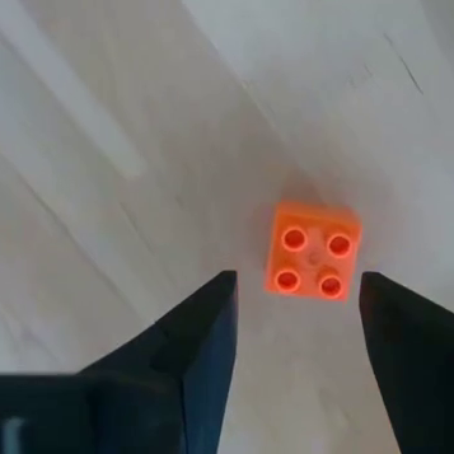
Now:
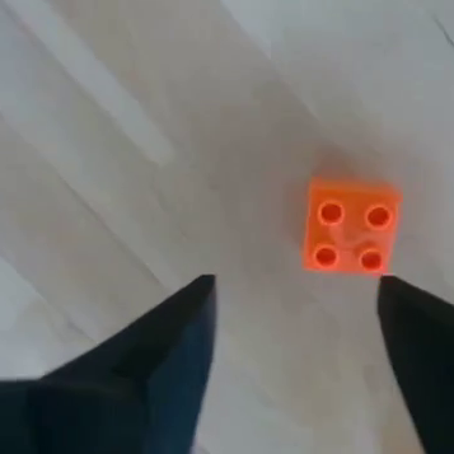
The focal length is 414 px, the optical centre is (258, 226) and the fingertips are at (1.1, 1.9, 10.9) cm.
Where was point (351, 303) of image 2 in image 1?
[310, 327]
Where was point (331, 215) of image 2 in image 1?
[294, 241]
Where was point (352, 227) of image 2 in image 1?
[314, 253]
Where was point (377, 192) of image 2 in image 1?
[339, 220]
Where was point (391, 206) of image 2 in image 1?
[351, 235]
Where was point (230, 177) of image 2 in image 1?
[200, 197]
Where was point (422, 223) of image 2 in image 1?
[382, 251]
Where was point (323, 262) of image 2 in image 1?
[284, 286]
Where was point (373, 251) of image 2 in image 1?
[333, 277]
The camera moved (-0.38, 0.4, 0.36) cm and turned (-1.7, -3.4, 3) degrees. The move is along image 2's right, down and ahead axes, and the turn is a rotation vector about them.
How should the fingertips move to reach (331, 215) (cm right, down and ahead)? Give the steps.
Same point in image 1: (294, 241)
Lens distortion: small
Without the rotation = (294, 241) rotated by (1.7, 3.4, -3) degrees = (319, 226)
Parallax in x = 319 - 331 = -12 px
Pixels from centre = 319 - 258 = 61 px
Depth = (focal length · move right - pixels from centre · move ahead) / parallax = (414 · (-0.38) - 61 · 0.36) / (-12) = (-157.32 - 21.96) / (-12) = -179.28 / (-12) = 14.9 cm
Right of the camera = (x - centre x) · depth / focal length = (331 - 258) · 14.9 / 414 = 2.6 cm
Down from the camera = (y - centre y) · depth / focal length = (215 - 226) · 14.9 / 414 = -0.4 cm
From the fingertips = (right, down, depth) - fingertips = (2.6, -0.4, 14.9) - (1.1, 1.9, 10.9) = (1.5, -2.3, 4.0) cm
If I closed now, would that point be between the fingertips? no
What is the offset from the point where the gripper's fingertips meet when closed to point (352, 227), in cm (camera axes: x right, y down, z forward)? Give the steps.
Same point in image 1: (314, 253)
Lens distortion: small
Without the rotation = (314, 253) rotated by (1.7, 3.4, -3) degrees = (340, 237)
Parallax in x = 340 - 352 = -12 px
Pixels from centre = 340 - 258 = 82 px
Depth = (focal length · move right - pixels from centre · move ahead) / parallax = (414 · (-0.38) - 82 · 0.36) / (-12) = (-157.32 - 29.52) / (-12) = -186.84 / (-12) = 15.6 cm
Right of the camera = (x - centre x) · depth / focal length = (352 - 258) · 15.6 / 414 = 3.5 cm
Down from the camera = (y - centre y) · depth / focal length = (227 - 226) · 15.6 / 414 = 0.0 cm
From the fingertips = (right, down, depth) - fingertips = (3.5, 0.0, 15.6) - (1.1, 1.9, 10.9) = (2.4, -1.9, 4.7) cm
If I closed now, would that point be between the fingertips? no
